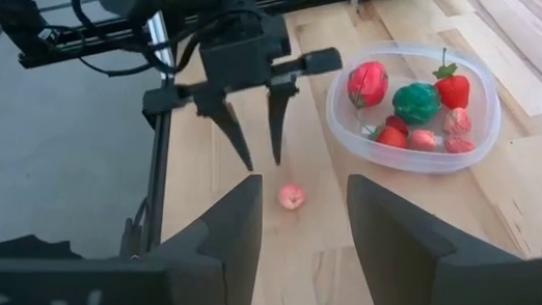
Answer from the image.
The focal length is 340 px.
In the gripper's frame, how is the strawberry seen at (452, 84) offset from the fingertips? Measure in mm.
In the end effector's own frame, reaching the strawberry seen at (452, 84) takes a move of 187 millimetres to the right, 31 millimetres down and 276 millimetres forward.
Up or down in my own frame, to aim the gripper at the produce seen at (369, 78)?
To aim directly at the produce seen at (369, 78), the end effector must shift, in its own frame, down.
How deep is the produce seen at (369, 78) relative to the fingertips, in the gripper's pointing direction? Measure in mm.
It's 289 millimetres.
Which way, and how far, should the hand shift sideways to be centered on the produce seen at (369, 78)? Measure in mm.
96 millimetres to the right to line up with the produce seen at (369, 78).
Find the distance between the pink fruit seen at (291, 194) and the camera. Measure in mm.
It's 347 millimetres away.
